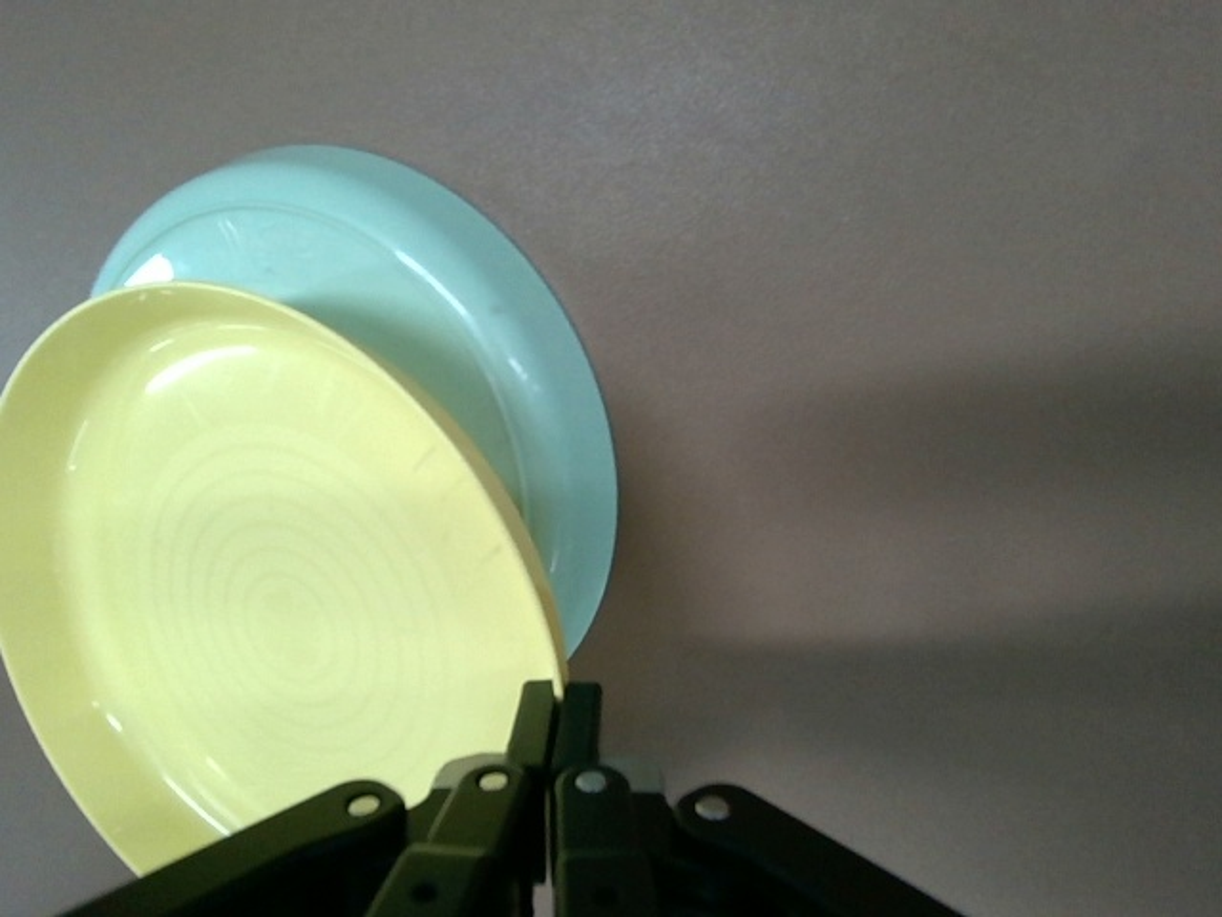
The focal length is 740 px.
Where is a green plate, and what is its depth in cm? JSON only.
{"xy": [461, 325], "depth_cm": 18.2}
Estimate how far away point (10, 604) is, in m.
0.21
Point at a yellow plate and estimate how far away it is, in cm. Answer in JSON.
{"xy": [251, 575], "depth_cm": 19.8}
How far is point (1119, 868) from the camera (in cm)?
16.7
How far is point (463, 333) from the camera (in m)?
0.18
